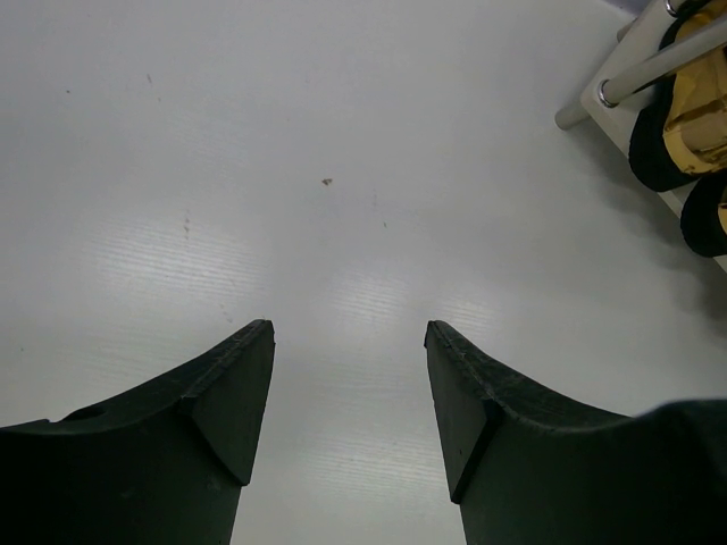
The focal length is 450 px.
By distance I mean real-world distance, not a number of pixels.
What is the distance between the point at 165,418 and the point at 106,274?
33.8 cm

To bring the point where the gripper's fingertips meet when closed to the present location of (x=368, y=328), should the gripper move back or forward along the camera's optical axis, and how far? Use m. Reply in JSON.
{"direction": "forward", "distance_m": 0.276}

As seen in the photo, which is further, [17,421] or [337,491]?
[337,491]

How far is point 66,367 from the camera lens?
345 millimetres

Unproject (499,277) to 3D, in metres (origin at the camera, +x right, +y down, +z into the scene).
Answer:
(0.142, -0.001, 0.475)

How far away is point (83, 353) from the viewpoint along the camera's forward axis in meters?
0.349

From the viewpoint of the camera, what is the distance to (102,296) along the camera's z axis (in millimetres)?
356

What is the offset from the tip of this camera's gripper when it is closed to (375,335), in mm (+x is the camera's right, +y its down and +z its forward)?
(14, 38, 277)

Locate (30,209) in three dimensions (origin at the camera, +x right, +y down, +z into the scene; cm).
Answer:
(-26.4, -5.4, 34.5)

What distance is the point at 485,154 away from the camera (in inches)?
18.94

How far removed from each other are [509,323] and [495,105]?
24.1 cm

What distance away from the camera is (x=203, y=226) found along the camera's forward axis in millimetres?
385

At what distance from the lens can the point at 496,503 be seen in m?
0.070

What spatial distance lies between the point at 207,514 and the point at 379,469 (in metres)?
0.359

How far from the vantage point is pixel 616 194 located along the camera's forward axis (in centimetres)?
53.7

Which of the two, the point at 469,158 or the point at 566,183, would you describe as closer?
the point at 469,158

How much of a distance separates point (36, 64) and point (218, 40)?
145mm

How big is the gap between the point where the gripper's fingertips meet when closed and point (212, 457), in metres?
0.067

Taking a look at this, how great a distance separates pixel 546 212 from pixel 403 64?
226 millimetres

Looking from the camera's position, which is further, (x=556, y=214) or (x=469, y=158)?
(x=556, y=214)

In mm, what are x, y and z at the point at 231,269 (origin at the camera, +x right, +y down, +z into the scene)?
(-119, -8, 389)

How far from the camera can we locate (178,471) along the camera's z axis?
0.076 m

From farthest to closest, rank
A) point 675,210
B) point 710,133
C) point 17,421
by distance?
point 675,210, point 710,133, point 17,421

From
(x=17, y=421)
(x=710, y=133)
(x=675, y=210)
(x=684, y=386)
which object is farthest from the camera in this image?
(x=684, y=386)

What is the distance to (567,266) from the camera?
0.505m

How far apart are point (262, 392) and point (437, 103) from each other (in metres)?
0.412

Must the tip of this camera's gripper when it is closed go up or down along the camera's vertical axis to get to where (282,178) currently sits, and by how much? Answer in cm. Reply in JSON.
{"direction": "up", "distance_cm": 10.8}
